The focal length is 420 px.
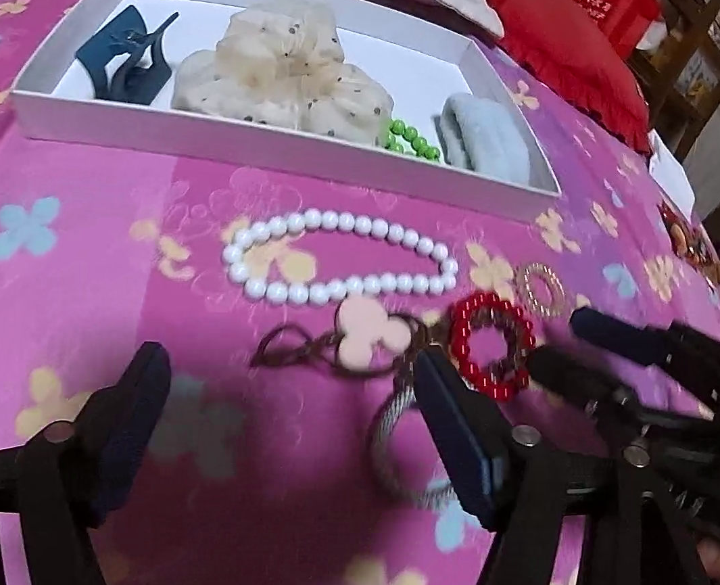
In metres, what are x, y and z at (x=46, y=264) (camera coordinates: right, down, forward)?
(-0.133, -0.009, 0.141)

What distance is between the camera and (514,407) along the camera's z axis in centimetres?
20.2

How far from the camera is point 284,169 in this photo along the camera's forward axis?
21.3cm

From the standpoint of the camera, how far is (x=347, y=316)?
0.597 ft

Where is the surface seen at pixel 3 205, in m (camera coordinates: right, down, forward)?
(-0.168, -0.038, 0.141)

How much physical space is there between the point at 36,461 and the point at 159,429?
8.2 centimetres

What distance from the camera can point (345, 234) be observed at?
212mm

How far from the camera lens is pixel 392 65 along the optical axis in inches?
12.68

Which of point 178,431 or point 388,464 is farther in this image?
point 388,464

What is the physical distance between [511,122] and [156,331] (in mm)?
260

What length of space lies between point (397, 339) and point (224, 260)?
8.5cm

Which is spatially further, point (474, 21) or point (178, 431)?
point (474, 21)

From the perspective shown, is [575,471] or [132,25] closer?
[575,471]

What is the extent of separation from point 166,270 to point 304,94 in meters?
0.124

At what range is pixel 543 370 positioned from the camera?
6.70 inches

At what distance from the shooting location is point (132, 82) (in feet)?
0.600

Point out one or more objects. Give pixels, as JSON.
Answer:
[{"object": "bow hair tie", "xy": [366, 336]}]

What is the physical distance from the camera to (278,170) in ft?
0.702
